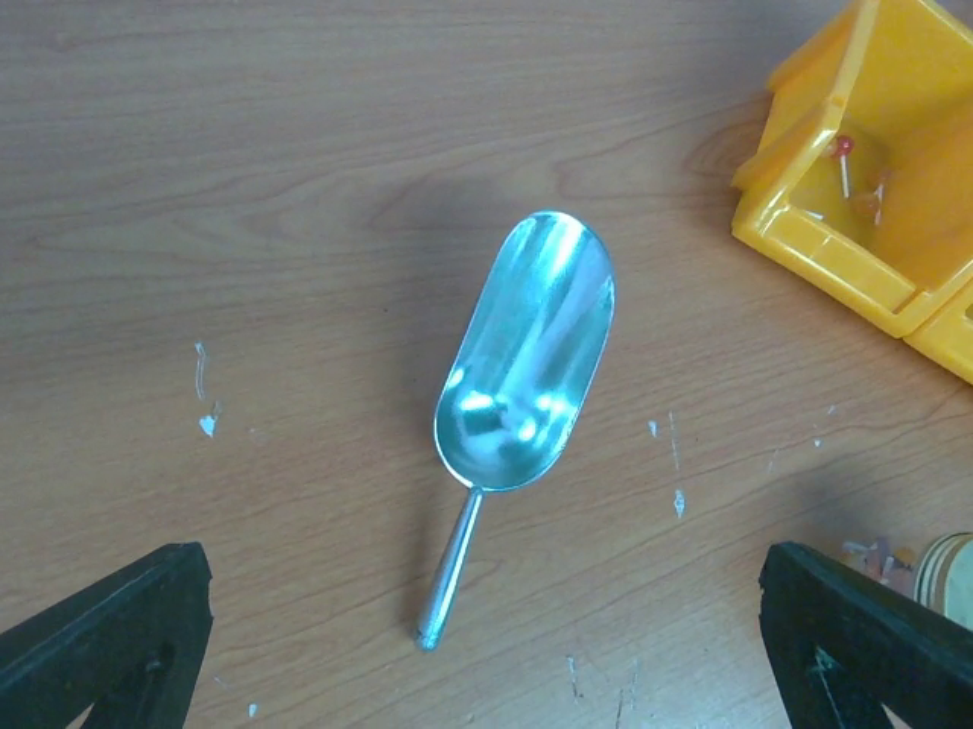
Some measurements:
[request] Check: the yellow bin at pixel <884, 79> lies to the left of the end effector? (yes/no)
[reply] No.
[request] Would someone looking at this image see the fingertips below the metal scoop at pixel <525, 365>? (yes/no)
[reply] Yes.
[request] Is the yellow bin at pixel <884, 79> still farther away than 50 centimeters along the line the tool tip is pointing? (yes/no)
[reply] No.
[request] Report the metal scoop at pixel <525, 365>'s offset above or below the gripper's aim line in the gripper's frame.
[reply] 2.9 centimeters down.
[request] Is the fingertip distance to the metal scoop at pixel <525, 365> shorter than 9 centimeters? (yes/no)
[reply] No.
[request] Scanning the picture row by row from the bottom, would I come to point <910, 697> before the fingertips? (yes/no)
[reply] Yes.
